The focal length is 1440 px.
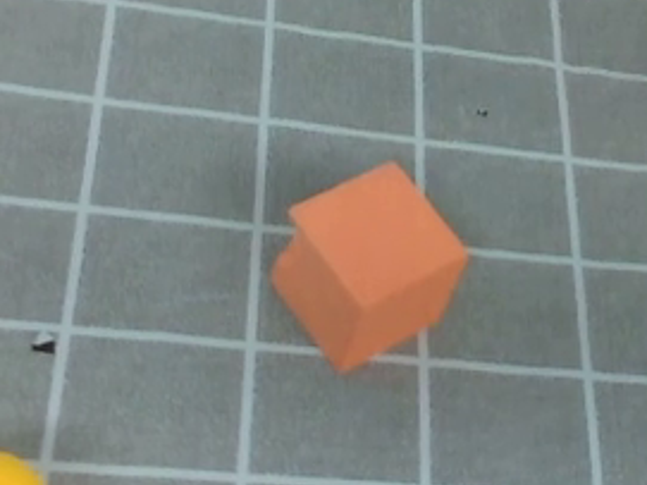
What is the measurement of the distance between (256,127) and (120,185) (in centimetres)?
4.7

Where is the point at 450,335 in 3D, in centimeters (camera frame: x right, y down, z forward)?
(3.7, 2.7, 41.7)

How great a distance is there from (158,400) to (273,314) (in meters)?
0.04

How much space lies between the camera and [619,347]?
424 millimetres

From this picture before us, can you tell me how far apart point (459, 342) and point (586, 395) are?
40mm

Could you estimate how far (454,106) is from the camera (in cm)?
46.8

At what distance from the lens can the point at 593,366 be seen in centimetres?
41.9

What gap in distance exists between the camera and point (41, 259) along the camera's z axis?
1.349 feet

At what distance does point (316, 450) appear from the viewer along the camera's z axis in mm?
390

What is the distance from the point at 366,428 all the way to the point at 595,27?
183mm

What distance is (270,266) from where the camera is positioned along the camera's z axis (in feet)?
1.38

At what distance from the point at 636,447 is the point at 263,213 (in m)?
0.13

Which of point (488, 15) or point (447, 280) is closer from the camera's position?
point (447, 280)

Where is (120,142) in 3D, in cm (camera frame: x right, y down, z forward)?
(-6.0, -3.0, 43.8)

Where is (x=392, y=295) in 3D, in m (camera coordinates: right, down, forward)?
(0.018, 0.014, 0.378)

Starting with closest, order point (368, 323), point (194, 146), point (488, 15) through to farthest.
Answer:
point (368, 323) < point (194, 146) < point (488, 15)

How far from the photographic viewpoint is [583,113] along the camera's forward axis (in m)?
0.47

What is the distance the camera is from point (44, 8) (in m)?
0.46

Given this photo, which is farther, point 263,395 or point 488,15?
point 488,15

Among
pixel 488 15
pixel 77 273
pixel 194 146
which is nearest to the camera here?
pixel 77 273

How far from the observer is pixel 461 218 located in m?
0.44

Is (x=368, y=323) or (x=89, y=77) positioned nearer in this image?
(x=368, y=323)

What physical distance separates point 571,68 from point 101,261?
175mm
